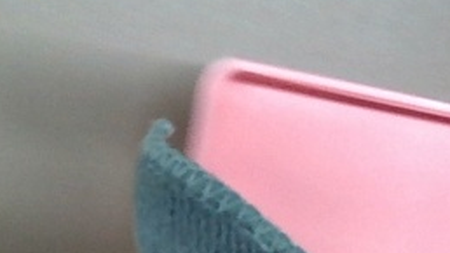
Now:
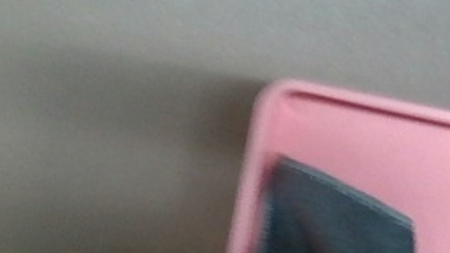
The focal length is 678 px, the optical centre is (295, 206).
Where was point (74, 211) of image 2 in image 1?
[26, 193]
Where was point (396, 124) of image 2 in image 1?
[336, 109]
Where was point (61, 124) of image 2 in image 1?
[14, 108]
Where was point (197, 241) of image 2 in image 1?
hidden
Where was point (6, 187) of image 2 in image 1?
out of view
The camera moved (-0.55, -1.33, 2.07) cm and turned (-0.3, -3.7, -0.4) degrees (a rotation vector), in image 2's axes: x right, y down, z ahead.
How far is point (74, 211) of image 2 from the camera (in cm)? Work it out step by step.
Same point in image 1: (26, 193)
Lens distortion: small
With the camera's turn undone = (26, 193) rotated by (0.3, 3.7, 0.4) degrees = (76, 188)
Disparity in y = 188 − 211 = -23 px
Pixels from centre = 188 − 206 = -18 px
Depth = (focal length × move down − pixels from centre × move ahead) / disparity = (678 × (-1.33) − (-18) × 2.07) / (-23) = (-901.74 − (-37.26)) / (-23) = -864.48 / (-23) = 37.6 cm
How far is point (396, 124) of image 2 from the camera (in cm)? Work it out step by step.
Same point in image 1: (336, 109)
Lens distortion: small
With the camera's turn undone = (336, 109) rotated by (0.3, 3.7, 0.4) degrees = (381, 105)
Disparity in y = 105 − 124 = -19 px
Pixels from centre = 105 − 206 = -101 px
Depth = (focal length × move down − pixels from centre × move ahead) / disparity = (678 × (-1.33) − (-101) × 2.07) / (-19) = (-901.74 − (-209.07)) / (-19) = -692.67 / (-19) = 36.5 cm
